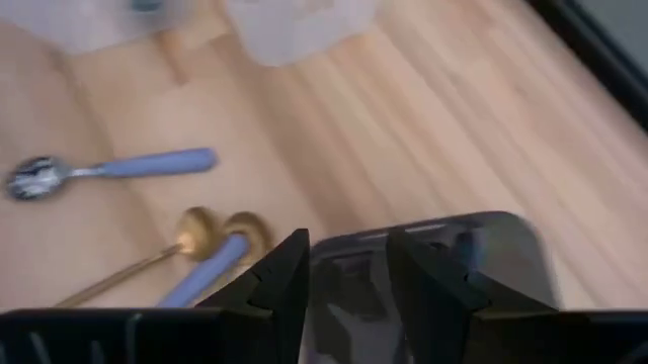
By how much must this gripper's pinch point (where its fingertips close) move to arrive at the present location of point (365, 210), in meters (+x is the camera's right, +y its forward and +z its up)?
(0.025, 0.157, -0.003)

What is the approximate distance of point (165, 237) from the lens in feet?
0.838

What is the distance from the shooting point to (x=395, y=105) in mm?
288

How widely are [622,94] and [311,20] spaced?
29.0cm

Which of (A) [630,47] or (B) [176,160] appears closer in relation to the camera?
(B) [176,160]

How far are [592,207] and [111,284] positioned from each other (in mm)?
393

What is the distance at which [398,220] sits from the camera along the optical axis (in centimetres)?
26.5

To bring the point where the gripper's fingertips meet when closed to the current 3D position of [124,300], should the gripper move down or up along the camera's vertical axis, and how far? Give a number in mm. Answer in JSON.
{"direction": "down", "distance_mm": 70}

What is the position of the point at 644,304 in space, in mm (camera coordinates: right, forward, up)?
(255, 257, -96)

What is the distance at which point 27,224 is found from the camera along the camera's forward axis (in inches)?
10.01

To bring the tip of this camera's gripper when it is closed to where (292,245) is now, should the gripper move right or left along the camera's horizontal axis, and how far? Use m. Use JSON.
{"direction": "left", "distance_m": 0.018}

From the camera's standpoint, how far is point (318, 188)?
0.881ft

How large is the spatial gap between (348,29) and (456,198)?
0.180m

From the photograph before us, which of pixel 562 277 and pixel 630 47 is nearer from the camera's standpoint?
pixel 562 277

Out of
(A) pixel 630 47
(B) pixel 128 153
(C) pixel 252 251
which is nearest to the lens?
(C) pixel 252 251

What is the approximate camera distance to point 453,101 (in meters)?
0.290

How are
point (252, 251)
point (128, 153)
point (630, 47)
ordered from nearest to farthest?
point (252, 251) < point (128, 153) < point (630, 47)

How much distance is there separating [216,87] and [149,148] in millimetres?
76

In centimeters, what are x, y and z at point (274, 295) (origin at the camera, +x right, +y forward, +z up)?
(-0.9, 6.2, -2.1)

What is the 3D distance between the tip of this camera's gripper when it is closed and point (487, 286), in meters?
0.048

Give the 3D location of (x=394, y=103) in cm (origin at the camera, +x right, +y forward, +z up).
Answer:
(6.4, 28.8, 7.1)

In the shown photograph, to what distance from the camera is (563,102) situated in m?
0.294

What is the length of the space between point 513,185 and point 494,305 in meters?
0.254

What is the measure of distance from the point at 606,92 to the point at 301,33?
0.936ft

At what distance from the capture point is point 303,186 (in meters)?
0.269

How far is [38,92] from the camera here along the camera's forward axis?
28.0cm
